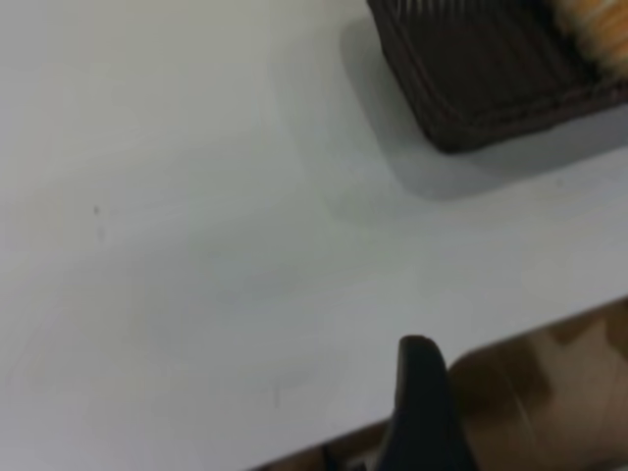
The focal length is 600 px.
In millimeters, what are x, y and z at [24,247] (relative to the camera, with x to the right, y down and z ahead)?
(-232, 4, 474)

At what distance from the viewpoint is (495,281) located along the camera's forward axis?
0.456 meters

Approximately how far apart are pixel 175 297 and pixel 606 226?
1.111 ft

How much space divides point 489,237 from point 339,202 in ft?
0.397

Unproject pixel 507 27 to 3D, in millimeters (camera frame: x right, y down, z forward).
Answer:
(164, -188, 531)

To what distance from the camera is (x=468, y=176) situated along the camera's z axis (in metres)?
0.494

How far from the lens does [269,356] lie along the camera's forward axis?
0.435 meters

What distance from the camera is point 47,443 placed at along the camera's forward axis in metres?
0.414

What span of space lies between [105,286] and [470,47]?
36.1cm

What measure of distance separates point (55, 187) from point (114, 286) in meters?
0.104

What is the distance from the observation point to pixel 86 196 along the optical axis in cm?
49.1

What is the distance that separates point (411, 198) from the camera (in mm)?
486

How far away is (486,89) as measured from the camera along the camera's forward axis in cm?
50.4

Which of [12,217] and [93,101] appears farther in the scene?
[93,101]

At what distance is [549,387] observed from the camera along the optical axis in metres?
1.162

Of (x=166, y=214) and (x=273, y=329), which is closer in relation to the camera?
(x=273, y=329)

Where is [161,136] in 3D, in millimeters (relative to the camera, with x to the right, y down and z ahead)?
(-136, -90, 514)

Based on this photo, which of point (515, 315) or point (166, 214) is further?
point (166, 214)

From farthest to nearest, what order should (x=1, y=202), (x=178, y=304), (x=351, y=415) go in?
(x=1, y=202), (x=178, y=304), (x=351, y=415)

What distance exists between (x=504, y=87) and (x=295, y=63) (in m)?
0.183

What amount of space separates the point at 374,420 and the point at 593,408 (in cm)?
89.1

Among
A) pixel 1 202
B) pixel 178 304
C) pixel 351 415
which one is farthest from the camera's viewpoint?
pixel 1 202

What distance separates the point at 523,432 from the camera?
1.130 metres
